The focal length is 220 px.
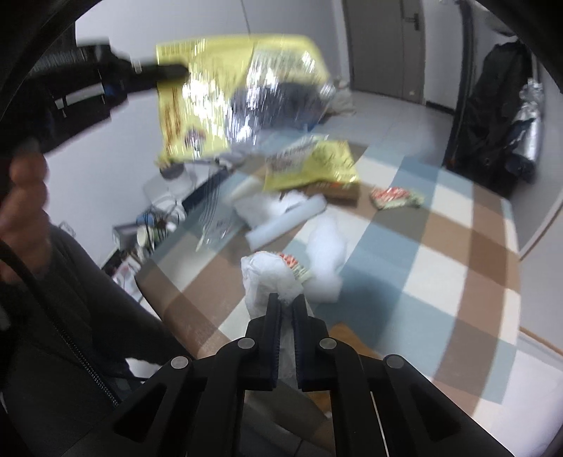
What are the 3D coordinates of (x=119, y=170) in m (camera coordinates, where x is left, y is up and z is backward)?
(0.721, 0.316, -0.684)

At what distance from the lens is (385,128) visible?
1240 millimetres

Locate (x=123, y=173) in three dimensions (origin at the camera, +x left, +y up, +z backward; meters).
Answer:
(0.711, 0.305, -0.711)

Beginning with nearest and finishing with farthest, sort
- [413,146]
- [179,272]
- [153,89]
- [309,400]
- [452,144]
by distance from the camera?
1. [153,89]
2. [309,400]
3. [179,272]
4. [452,144]
5. [413,146]

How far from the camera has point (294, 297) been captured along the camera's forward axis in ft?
0.393

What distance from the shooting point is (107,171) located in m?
0.639

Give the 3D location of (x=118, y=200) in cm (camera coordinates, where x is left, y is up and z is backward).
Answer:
(75.2, 19.3, -73.5)

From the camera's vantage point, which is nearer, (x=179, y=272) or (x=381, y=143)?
(x=179, y=272)

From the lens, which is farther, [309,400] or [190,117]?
[309,400]

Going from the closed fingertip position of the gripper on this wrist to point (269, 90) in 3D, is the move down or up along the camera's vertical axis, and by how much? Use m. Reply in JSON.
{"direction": "up", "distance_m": 0.140}

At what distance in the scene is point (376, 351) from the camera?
15.0cm

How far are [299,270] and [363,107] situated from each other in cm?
194.3

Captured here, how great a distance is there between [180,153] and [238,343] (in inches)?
4.60

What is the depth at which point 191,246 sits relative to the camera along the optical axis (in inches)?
9.77

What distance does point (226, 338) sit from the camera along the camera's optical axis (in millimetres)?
177

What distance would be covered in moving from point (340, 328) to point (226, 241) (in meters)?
0.156

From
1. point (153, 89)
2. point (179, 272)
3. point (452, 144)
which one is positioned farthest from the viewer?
point (452, 144)

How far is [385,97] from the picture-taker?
68.54 inches

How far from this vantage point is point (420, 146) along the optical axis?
1.064 m

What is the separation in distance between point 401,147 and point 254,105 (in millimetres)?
1278

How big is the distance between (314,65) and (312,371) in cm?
18.7

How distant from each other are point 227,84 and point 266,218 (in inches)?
6.10

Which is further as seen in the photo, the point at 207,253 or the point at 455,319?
the point at 207,253

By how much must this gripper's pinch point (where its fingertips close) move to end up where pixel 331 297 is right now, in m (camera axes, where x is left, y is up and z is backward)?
(-0.036, -0.008, -0.045)

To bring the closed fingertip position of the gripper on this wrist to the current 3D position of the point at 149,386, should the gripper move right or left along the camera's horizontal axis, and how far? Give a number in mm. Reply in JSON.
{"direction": "left", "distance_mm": 47}

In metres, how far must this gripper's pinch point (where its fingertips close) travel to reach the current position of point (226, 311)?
0.091

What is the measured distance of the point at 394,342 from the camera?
151 mm
